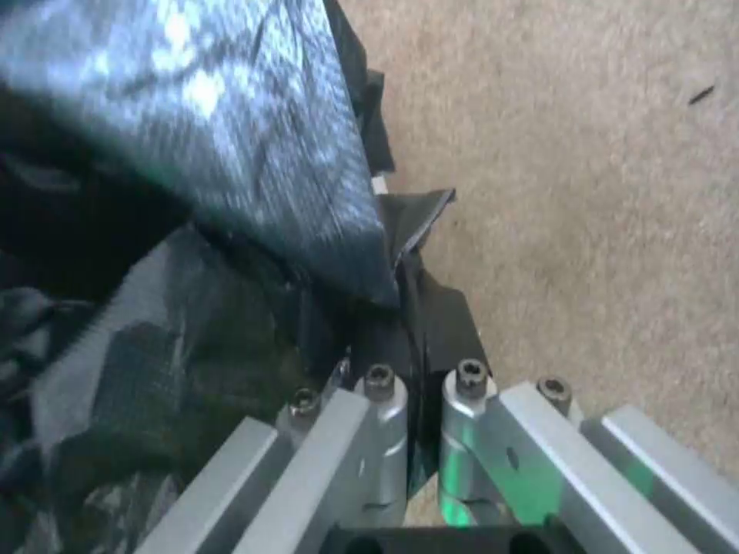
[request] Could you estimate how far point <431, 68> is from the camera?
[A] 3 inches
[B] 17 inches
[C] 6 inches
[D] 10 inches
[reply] [B]
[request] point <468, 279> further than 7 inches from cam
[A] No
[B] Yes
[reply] [B]
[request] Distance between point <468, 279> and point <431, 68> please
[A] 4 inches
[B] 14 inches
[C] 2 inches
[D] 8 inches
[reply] [D]
